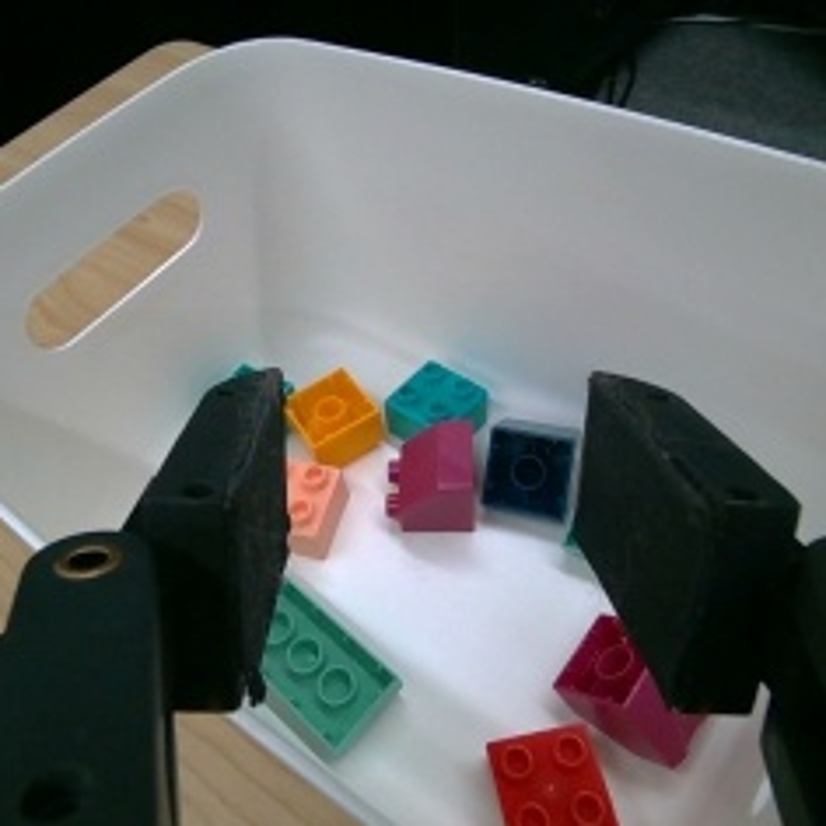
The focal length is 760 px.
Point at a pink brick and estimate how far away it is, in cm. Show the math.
Location: (313, 502)
Edges: (318, 467), (318, 558)
Apparent size = 558 - 467 = 91 px
True size ≈ 3.5 cm
Distance = focal length × true size / apparent size = 760 × 3.5 / 91 = 29.2 cm
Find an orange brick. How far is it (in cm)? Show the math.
Location: (334, 414)
Edges: (313, 383), (362, 456)
Apparent size = √((362 - 313)² + (456 - 383)²) = 88 px
True size ≈ 3.8 cm
Distance = focal length × true size / apparent size = 760 × 3.8 / 88 = 32.8 cm
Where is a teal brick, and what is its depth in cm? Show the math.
Location: (435, 397)
Edges: (387, 405), (484, 391)
Apparent size = √((484 - 387)² + (405 - 391)²) = 98 px
True size ≈ 4.0 cm
Distance = focal length × true size / apparent size = 760 × 4.0 / 98 = 31.0 cm
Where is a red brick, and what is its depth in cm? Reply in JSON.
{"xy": [551, 778], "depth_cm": 22.1}
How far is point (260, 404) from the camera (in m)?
0.095
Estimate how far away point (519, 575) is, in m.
0.284
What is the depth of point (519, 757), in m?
0.226
